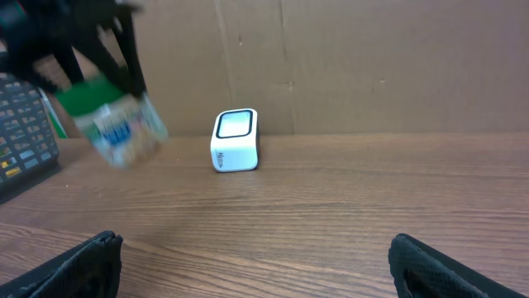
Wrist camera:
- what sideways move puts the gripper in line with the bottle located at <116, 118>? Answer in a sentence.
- Laterally, the bottle located at <116, 118> lies away from the gripper tips by 12.6 centimetres to the left.
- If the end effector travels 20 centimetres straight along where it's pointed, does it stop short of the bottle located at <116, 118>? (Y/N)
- N
